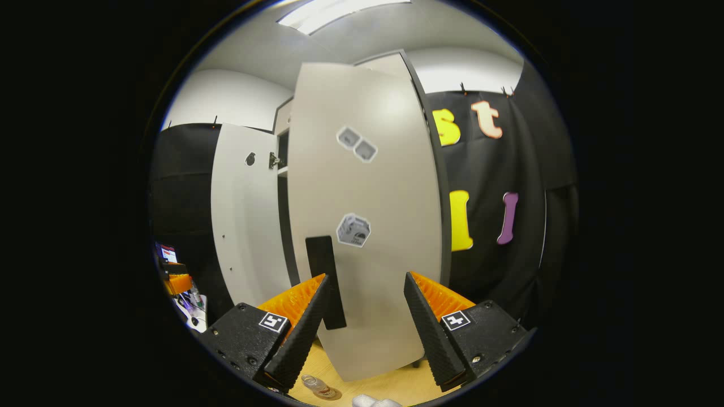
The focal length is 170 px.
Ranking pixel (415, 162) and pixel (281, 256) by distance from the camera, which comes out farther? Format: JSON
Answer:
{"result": "pixel (281, 256)"}
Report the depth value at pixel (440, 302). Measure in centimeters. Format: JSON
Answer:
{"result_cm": 9.2}
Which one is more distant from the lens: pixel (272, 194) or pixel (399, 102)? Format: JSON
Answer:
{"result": "pixel (272, 194)"}
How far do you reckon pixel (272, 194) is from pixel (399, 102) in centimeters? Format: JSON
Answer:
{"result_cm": 49.1}
